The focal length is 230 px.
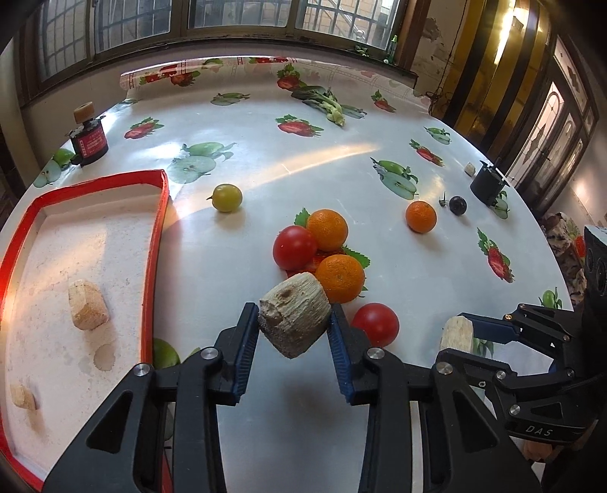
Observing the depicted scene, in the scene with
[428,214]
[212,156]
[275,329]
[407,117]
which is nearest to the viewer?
[275,329]

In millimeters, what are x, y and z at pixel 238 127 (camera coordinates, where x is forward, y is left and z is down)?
(319, 82, -187)

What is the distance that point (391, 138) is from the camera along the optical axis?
1.278 feet

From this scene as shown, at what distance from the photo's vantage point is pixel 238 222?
0.20m

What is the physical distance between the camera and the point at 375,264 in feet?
0.65

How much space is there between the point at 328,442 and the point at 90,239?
0.853ft

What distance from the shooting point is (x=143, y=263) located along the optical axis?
163 millimetres

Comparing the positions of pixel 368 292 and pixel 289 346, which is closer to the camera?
pixel 289 346

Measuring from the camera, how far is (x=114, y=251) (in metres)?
0.16

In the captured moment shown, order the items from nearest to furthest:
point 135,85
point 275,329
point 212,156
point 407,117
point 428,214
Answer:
point 275,329 < point 428,214 < point 212,156 < point 135,85 < point 407,117

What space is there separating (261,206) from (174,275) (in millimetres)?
104

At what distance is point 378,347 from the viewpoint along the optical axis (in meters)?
0.08

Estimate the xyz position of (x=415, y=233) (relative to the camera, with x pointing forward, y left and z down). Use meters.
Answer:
(0.233, -0.137, -0.017)

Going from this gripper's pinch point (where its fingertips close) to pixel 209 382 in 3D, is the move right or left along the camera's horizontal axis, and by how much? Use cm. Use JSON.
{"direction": "left", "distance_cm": 2.8}

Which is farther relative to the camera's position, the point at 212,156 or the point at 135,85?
the point at 135,85

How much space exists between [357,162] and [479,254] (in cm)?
21.2

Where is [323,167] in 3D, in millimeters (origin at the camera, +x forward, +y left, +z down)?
(277, -40, -101)

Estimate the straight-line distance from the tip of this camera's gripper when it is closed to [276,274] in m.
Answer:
0.05

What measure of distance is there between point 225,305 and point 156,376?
9.1cm

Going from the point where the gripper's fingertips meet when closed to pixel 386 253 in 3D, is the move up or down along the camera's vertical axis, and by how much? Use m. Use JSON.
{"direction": "up", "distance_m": 0.031}

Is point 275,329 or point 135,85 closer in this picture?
point 275,329

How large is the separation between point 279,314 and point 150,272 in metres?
0.10

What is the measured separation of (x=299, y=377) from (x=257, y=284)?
0.242 ft

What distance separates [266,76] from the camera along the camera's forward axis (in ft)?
1.50

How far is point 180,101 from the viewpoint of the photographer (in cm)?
39.0

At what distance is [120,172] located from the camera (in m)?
0.23

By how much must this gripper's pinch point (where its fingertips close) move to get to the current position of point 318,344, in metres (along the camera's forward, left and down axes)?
(0.019, -0.019, 0.030)
